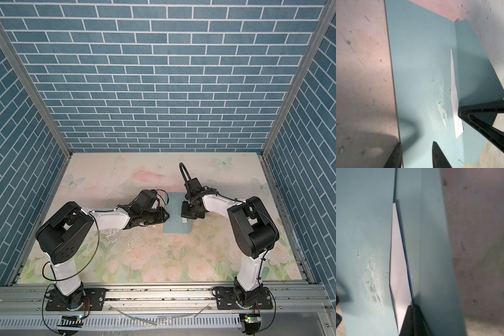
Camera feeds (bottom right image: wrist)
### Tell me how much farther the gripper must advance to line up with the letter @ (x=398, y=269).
About 1.3 cm.

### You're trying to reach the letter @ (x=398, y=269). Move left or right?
Left.

